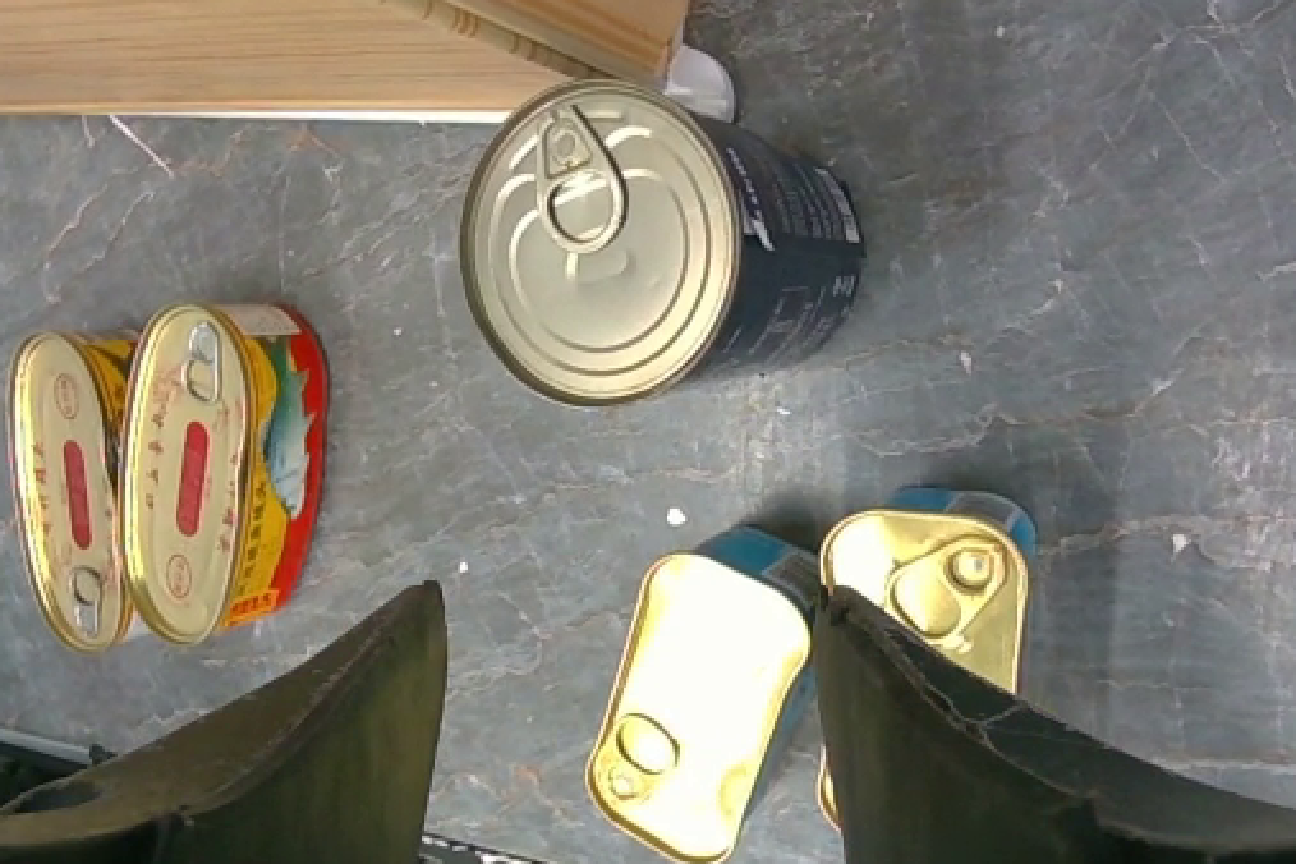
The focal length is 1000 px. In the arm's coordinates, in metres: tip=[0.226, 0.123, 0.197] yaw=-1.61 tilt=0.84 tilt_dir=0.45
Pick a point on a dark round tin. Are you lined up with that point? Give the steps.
Dark round tin: at (640, 249)
Spot straight below the gripper: (909, 471)
Gap right in the image ≈ -0.039 m
Gap up in the image ≈ 0.062 m
Image right, in the arm's axes = (cos(yaw), sin(yaw)) = (cos(-1.61), sin(-1.61)) = (-0.039, -0.999)
Image up, in the arm's axes = (-sin(yaw), cos(yaw)) = (0.999, -0.039)
Move = gap right × image right + gap up × image up = -0.039 × (-0.039, -0.999) + 0.062 × (0.999, -0.039) = (0.063, 0.037) m
New position = tip + move = (0.226, 0.123) + (0.063, 0.037) = (0.289, 0.160) m
Length of the move = √(0.063² + 0.037²) = 0.073 m
Lined up (within 0.02 m)? 0.073 ≥ 0.02, so no
